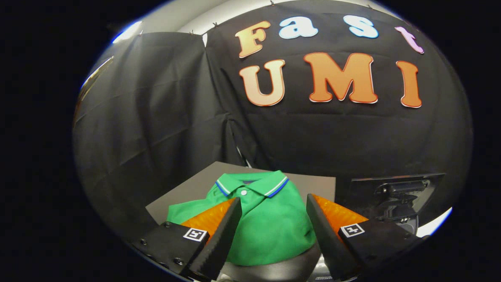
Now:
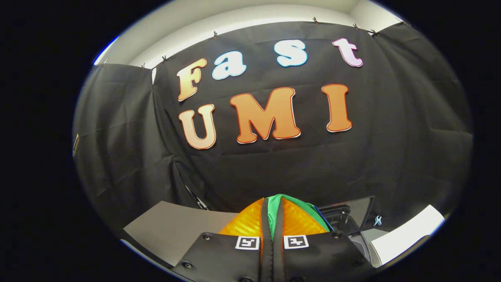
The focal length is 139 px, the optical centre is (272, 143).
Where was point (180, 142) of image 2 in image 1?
[237, 100]
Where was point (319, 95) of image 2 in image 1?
[394, 68]
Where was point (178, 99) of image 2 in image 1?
[239, 56]
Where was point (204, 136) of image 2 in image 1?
[269, 92]
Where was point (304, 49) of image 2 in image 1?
[372, 26]
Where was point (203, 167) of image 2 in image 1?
[261, 126]
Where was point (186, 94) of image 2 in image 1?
[249, 51]
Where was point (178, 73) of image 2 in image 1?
[237, 34]
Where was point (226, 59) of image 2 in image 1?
[293, 22]
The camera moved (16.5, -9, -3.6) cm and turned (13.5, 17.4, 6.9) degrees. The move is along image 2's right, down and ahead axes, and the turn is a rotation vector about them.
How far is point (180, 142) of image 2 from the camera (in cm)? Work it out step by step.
Match in image 1: (237, 100)
Lens distortion: too large to triangulate
Depth ~ 93.3 cm
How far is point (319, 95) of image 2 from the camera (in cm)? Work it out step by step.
Match in image 1: (394, 68)
Lens distortion: too large to triangulate
Depth ~ 69.9 cm
